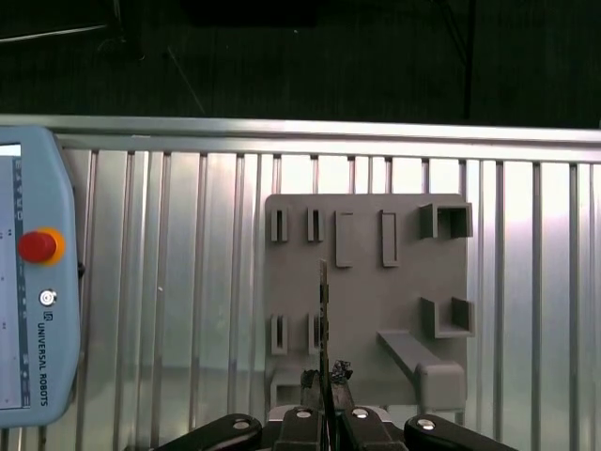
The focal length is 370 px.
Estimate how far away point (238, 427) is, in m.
0.101
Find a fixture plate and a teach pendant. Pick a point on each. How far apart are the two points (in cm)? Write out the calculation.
Fixture plate: at (367, 291), depth ≈ 38.3 cm
Teach pendant: at (33, 282), depth ≈ 35.6 cm
Difference in the image plane ≈ 32.9 cm
Depth difference = 38.3 - 35.6 = 2.7 cm
Total distance = √(difference in the image plane² + depth difference²) = √(32.9² + 2.7²) = 33.0 cm
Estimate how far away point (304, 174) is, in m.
0.395
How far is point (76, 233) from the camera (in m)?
0.390
